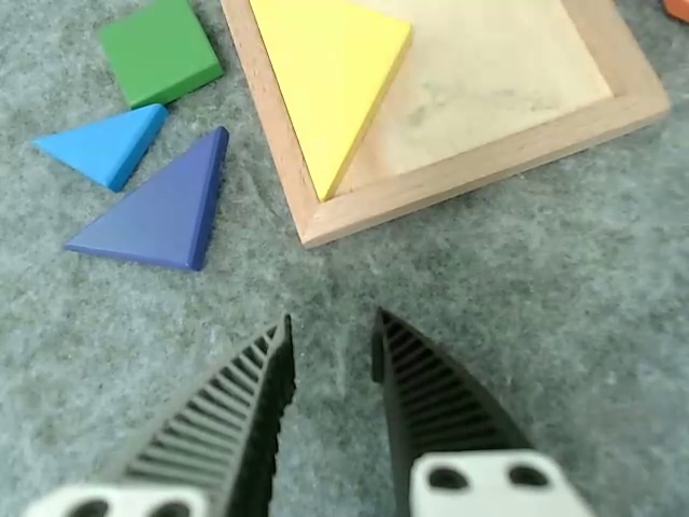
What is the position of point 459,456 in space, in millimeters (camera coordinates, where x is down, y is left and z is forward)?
(31, -18, 78)

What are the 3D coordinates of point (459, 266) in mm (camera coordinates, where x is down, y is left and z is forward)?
(2, -34, 141)

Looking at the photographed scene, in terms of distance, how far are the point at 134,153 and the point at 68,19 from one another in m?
0.062

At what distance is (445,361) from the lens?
104 mm

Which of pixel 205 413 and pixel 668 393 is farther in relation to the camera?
pixel 668 393

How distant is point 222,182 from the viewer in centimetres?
15.6

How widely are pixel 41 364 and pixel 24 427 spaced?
0.065 ft

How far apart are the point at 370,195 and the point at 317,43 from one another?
0.171ft

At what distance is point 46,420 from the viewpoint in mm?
152

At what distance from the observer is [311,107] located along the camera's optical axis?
14.8 centimetres

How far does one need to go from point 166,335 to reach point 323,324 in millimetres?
49

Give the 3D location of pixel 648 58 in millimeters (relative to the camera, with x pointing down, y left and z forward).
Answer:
(-59, -90, 143)

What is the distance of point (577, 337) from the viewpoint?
0.438ft

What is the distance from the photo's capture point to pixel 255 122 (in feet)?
0.520

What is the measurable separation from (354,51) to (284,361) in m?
0.095

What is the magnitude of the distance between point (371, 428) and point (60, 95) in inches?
6.01

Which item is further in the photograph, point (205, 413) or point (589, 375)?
point (589, 375)

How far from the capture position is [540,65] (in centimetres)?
14.5

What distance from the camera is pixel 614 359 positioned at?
131mm

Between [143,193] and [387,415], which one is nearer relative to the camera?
[387,415]

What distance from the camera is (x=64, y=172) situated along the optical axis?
0.165 m
